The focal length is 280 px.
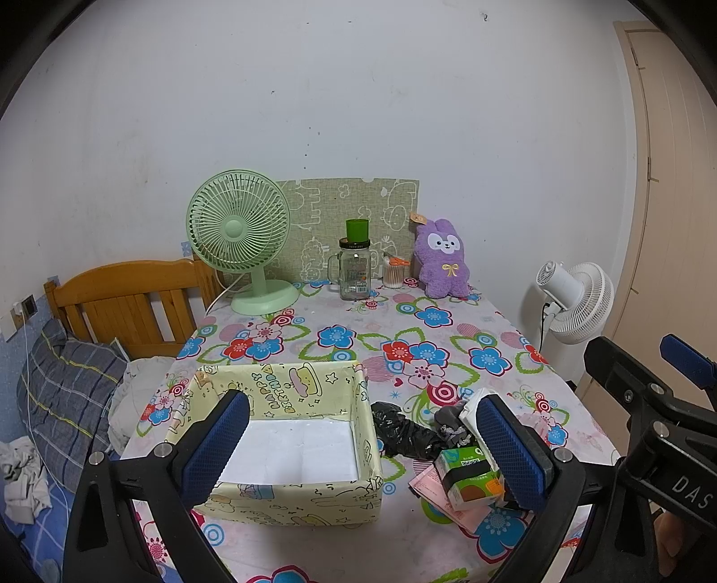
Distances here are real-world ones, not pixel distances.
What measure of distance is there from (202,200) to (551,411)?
706 mm

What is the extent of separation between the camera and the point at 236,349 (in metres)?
0.483

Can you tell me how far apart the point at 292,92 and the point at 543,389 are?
85.1 cm

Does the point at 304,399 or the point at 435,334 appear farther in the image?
the point at 435,334

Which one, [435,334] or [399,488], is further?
[435,334]

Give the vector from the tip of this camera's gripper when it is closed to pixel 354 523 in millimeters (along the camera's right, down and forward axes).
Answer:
(-6, 172, 84)

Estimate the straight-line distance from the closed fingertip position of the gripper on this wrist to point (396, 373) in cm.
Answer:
31.1

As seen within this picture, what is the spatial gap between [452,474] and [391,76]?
0.835m

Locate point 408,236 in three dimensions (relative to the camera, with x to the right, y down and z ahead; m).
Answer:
(0.135, -0.216, 0.749)

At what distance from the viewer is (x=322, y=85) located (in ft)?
1.707

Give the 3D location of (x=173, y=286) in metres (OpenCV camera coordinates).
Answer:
(-0.562, -0.079, 0.686)

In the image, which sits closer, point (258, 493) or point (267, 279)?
point (258, 493)

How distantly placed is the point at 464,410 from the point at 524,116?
2.843 ft

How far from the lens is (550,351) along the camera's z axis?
41.30 inches

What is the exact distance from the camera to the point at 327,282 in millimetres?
764

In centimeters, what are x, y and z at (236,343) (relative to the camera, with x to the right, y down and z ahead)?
(-24.5, 5.9, 50.2)

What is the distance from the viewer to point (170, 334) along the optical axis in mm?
780

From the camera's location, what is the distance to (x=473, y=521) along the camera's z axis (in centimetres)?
20.6

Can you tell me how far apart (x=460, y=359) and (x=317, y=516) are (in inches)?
13.85

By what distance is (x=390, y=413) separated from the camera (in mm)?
307

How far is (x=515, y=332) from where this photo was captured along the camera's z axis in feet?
1.737

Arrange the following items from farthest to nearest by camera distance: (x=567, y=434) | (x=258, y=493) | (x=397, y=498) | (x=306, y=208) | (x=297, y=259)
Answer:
(x=297, y=259) → (x=306, y=208) → (x=567, y=434) → (x=397, y=498) → (x=258, y=493)

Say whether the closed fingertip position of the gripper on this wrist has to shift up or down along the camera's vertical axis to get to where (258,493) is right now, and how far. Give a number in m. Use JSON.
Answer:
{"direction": "down", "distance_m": 0.102}

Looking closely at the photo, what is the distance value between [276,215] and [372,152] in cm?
33.1

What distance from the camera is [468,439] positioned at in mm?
272

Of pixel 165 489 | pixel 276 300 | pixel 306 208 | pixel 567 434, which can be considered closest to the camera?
pixel 165 489

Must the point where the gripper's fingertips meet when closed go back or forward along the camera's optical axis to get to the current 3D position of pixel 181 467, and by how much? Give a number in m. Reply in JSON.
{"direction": "back", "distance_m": 0.071}
